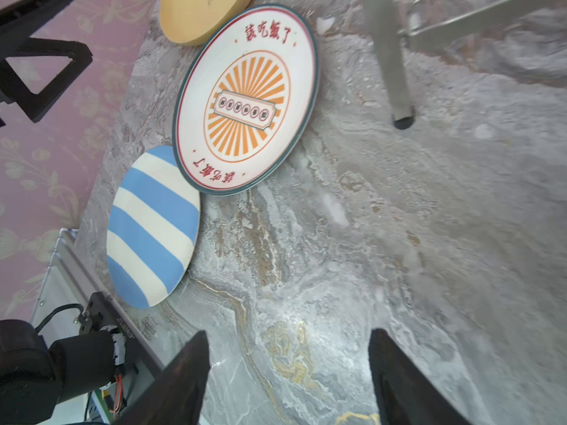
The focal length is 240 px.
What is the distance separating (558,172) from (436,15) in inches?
5.51

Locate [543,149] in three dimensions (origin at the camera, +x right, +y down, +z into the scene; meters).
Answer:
(0.160, -0.036, 0.143)

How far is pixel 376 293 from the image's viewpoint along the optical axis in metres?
0.179

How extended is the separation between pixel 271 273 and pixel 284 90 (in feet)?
0.572

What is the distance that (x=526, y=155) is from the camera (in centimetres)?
14.7

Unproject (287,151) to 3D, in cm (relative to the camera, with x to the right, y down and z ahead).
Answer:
(0.4, -5.0, 21.0)

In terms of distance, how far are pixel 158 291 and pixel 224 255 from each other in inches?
4.49

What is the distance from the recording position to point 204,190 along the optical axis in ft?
0.846

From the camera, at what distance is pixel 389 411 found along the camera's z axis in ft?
0.261

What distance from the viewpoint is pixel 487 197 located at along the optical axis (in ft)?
0.504

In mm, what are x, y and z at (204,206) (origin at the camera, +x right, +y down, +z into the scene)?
(-96, -7, 293)

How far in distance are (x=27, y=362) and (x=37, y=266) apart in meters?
0.366

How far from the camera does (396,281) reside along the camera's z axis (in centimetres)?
17.3

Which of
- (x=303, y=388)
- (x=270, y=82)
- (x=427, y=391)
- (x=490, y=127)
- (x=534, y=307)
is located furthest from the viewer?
(x=270, y=82)

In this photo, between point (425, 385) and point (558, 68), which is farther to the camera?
point (558, 68)

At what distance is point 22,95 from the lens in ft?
0.699

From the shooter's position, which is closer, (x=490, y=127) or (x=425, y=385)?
(x=425, y=385)

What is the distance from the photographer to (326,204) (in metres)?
0.210

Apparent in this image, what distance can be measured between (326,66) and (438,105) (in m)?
0.110

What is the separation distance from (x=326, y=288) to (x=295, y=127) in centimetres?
13.5

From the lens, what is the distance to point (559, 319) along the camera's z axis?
131 millimetres

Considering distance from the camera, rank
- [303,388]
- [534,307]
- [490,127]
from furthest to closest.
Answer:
[303,388], [490,127], [534,307]

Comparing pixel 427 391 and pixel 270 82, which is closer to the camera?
pixel 427 391
